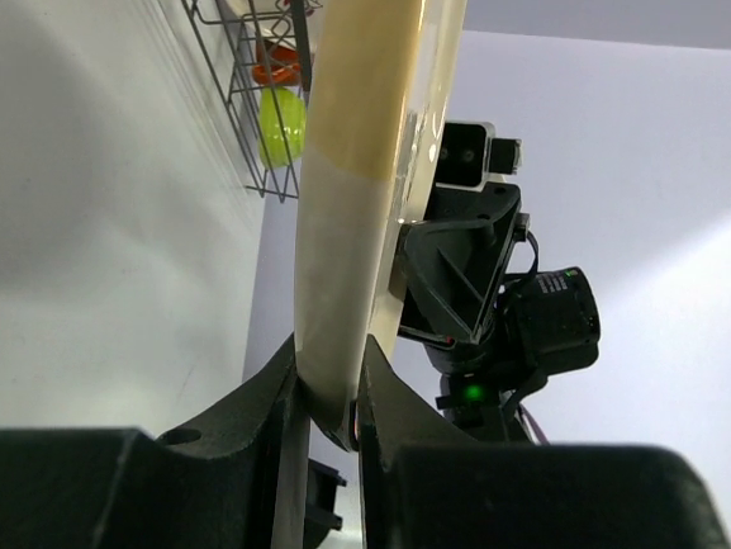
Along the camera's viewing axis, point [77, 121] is 27.6 centimeters out.
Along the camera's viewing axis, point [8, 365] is 23.6 centimeters out.
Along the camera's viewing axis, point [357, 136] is 7.9 centimeters out.
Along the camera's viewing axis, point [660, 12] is 80.0 centimeters out.
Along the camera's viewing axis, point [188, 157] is 44.2 centimeters out.
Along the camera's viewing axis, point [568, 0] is 79.9 centimeters out.
